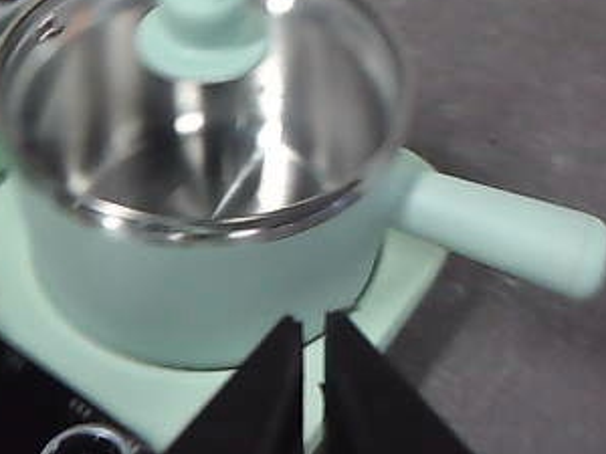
How far off is the surface at (362, 206) from whoever took this picture? Use a full sentence.
Answer: Seen from the camera, the surface at (362, 206) lies at a depth of 32.8 centimetres.
So how far away from us is the surface at (205, 412) in this picture? Use a full sentence.
Answer: Relative to the camera, the surface at (205, 412) sits at a depth of 9.7 centimetres.
Depth of the surface at (91, 400) from the viewer? Use a full sentence.
Answer: In camera coordinates, the surface at (91, 400) has a depth of 35.5 centimetres.
Tell which is farther away: the surface at (279, 93) or the surface at (227, 233). Use a full sentence.
Answer: From the camera's viewpoint, the farther of the surface at (279, 93) and the surface at (227, 233) is the surface at (279, 93).
How far from the surface at (261, 49) is the surface at (47, 174)? Use a full sentence.
Answer: The surface at (47, 174) and the surface at (261, 49) sit about 8.7 centimetres from each other.
Measure the straight-line distance from the surface at (205, 412) to the surface at (91, 400). Use a full sentence.
Answer: distance from the surface at (205, 412) to the surface at (91, 400) is roughly 27.1 centimetres
If I'm looking through this camera, how far away is the surface at (261, 49)? Use a full sentence.
Answer: The distance between the camera and the surface at (261, 49) comes out to 32.6 centimetres.
